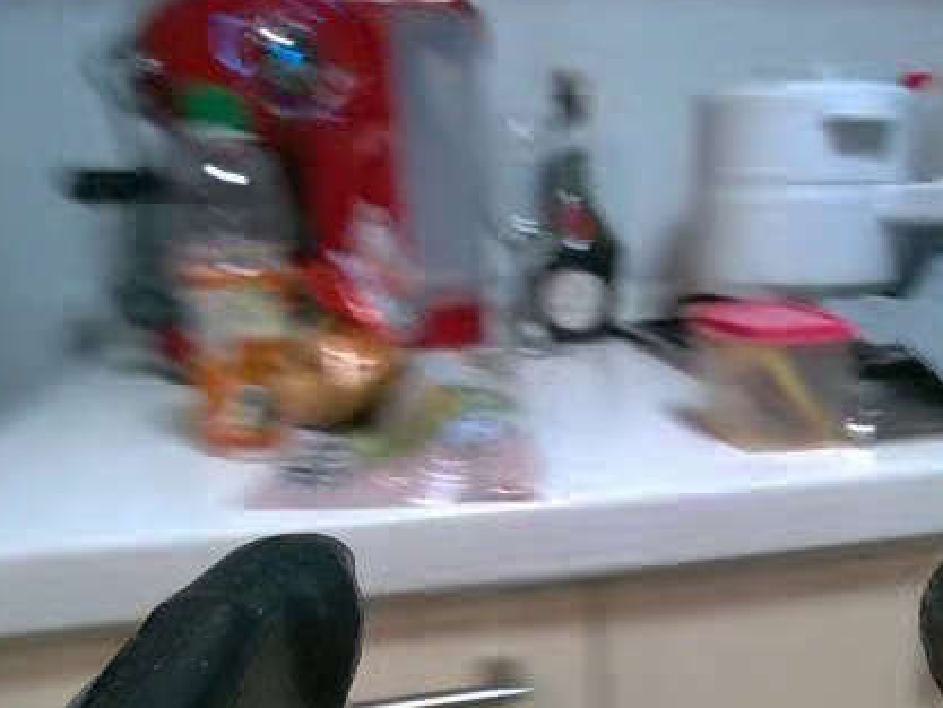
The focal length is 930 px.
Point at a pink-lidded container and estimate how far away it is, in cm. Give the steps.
Pixel: (774, 358)
Endpoints: (699, 375), (853, 375)
Size in the image = 853 - 699 = 154 px
Real size: about 8.9 cm
Depth = focal length * real size / size in the image = 930 * 8.9 / 154 = 53.7 cm
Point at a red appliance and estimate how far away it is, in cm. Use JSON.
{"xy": [360, 84], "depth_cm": 69.1}
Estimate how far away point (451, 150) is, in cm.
75.3
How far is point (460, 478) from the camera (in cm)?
44.2
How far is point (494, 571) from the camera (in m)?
0.437
